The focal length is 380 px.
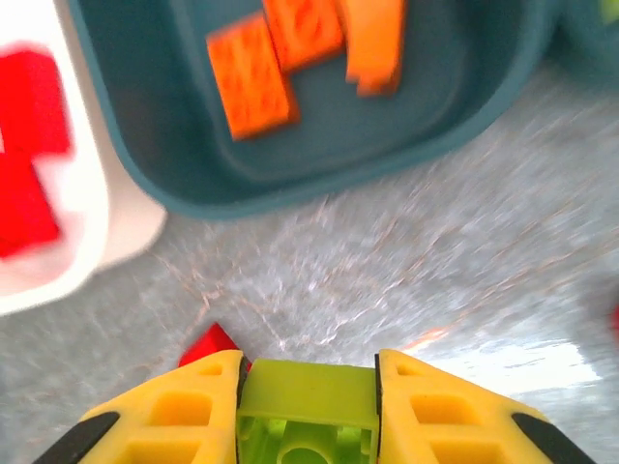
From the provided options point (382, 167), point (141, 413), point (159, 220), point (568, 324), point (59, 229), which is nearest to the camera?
point (141, 413)

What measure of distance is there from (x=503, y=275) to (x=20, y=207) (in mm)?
276

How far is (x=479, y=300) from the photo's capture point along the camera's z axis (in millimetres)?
186

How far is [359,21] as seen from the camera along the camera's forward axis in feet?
0.504

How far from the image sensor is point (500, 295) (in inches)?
7.22

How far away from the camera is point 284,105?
17.9cm

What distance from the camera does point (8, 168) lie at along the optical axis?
0.741 feet

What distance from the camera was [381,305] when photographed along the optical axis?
19.9cm

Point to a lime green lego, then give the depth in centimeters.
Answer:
[308,387], 7.4 centimeters

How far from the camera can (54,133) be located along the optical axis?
0.223 m

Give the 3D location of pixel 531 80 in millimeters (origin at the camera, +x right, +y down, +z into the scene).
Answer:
(99, -67, 170)

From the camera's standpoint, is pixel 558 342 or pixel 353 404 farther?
pixel 558 342

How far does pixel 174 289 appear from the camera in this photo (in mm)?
232

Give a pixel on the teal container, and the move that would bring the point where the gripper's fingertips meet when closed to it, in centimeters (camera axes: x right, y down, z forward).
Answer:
(145, 106), offset (-7.6, -9.0, 7.7)

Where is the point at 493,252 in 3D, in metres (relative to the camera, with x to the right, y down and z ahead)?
(0.087, 0.012, 0.182)

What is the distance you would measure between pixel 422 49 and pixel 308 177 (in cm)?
8.2

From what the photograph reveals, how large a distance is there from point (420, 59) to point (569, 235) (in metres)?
0.107

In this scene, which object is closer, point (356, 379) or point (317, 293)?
point (356, 379)

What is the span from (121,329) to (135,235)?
91 millimetres
